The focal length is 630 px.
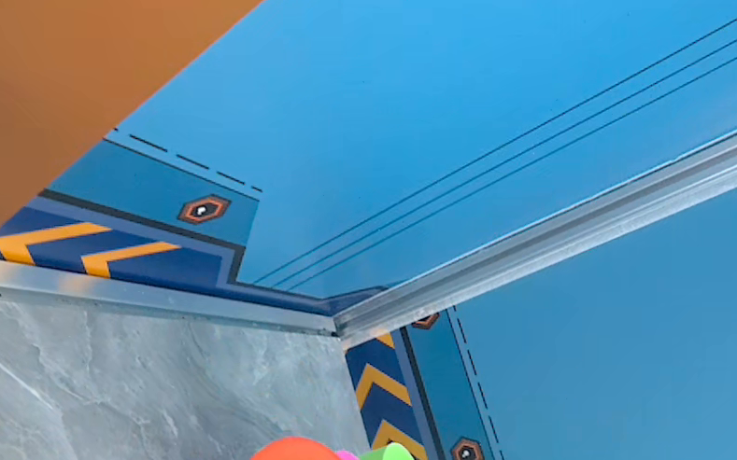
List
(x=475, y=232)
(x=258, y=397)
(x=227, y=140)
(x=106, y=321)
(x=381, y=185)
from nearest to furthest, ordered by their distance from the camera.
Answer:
1. (x=227, y=140)
2. (x=106, y=321)
3. (x=381, y=185)
4. (x=258, y=397)
5. (x=475, y=232)

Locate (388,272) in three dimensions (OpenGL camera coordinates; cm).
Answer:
(1.9, -5.8, -84.9)

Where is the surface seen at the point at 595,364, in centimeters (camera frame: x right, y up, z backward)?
(27.3, -16.2, -82.1)

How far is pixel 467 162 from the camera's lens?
62.4 cm

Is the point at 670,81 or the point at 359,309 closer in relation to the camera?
the point at 670,81

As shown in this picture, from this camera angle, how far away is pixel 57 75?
335 millimetres

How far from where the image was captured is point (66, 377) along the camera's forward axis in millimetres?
452

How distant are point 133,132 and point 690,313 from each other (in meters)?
0.664

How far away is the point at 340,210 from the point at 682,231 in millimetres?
432

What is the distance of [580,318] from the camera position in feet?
2.758

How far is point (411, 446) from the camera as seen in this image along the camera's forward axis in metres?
0.897

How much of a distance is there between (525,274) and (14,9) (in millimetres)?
709

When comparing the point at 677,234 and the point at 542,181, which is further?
the point at 677,234

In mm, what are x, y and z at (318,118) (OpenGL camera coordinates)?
(-41, 71, -473)

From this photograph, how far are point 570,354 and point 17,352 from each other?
659mm

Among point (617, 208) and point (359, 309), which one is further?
point (359, 309)

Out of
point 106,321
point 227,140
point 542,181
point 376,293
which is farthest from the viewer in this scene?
point 376,293

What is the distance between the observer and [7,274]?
1.490 ft

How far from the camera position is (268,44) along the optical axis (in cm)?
38.6

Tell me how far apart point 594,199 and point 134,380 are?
0.583m

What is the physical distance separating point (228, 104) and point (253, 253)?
244 mm

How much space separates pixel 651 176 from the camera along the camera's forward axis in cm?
80.8

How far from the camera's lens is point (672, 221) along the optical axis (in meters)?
0.822
